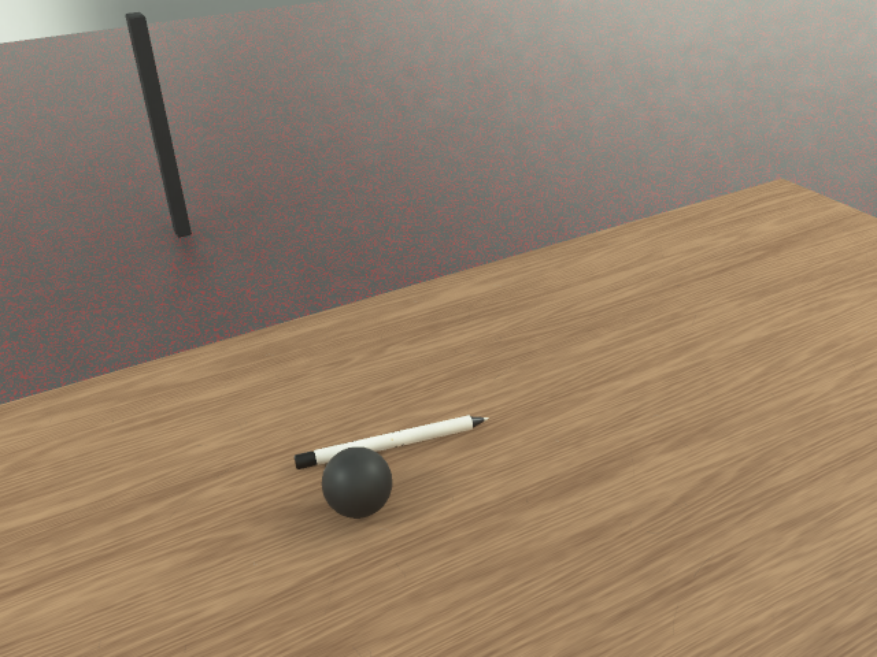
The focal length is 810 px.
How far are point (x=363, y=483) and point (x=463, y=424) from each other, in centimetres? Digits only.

11

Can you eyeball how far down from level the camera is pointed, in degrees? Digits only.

33

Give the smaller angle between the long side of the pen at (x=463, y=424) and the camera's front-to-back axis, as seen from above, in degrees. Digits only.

73

